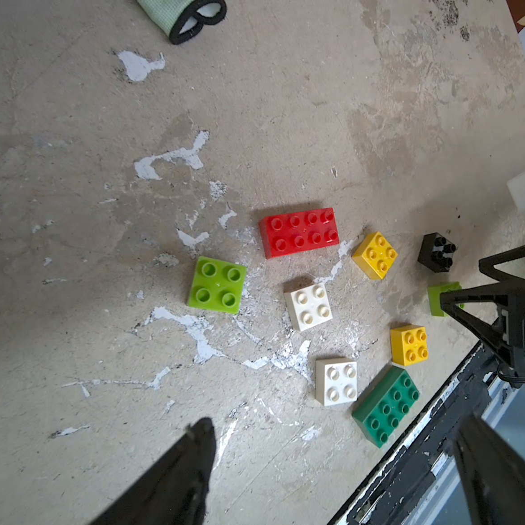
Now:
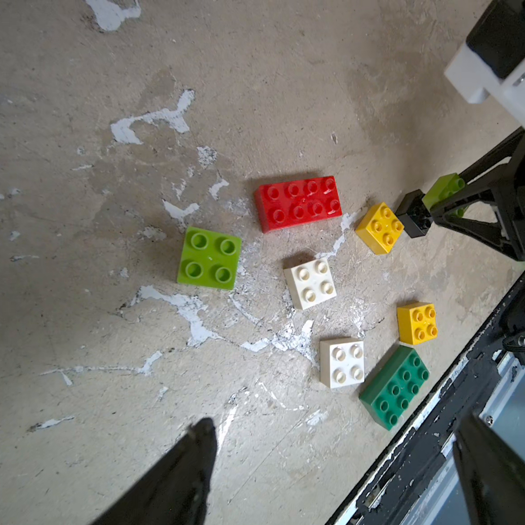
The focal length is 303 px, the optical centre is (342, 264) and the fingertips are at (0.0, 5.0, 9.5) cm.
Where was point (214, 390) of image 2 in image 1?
[216, 404]
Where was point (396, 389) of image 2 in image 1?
[387, 408]
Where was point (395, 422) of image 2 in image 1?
[386, 440]
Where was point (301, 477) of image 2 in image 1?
[294, 490]
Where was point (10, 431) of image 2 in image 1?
[33, 437]
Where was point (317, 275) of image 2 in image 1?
[315, 299]
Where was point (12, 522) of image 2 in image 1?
[31, 521]
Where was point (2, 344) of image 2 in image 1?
[31, 358]
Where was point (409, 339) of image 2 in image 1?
[401, 361]
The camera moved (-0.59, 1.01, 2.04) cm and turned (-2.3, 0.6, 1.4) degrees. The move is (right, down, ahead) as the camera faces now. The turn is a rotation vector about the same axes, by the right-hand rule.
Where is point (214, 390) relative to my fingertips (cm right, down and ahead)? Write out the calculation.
Match in image 1: (216, 404)
Lens distortion: small
Without the rotation = (216, 404) rotated by (2.3, -0.6, -1.4) degrees = (218, 393)
Disparity in x = 218 - 214 = 4 px, too small to triangulate
Estimated depth ≈ 21.4 cm
Right of the camera ≈ -9.1 cm
Down from the camera ≈ 8.3 cm
From the fingertips = (right, down, depth) - fingertips = (-9.1, 8.3, 21.4) - (0.0, 5.0, 9.5) = (-9.1, 3.3, 11.9) cm
Is that point where the fingertips would close? no
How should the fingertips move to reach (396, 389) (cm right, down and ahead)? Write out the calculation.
Match in image 1: (387, 408)
Lens distortion: small
Without the rotation = (387, 408) rotated by (2.3, -0.6, -1.4) degrees = (386, 392)
Disparity in x = 386 - 396 = -10 px
Pixels from centre = 386 - 342 = 44 px
Depth = (focal length × move right - pixels from centre × move ahead) / disparity = (303 × (-0.59) - 44 × 2.04) / (-10) = (-178.77 - 89.76) / (-10) = -268.53 / (-10) = 26.9 cm
Right of the camera ≈ 4.8 cm
Down from the camera ≈ 10.5 cm
From the fingertips = (right, down, depth) - fingertips = (4.8, 10.5, 26.9) - (0.0, 5.0, 9.5) = (4.8, 5.5, 17.4) cm
Is that point where the fingertips would close? no
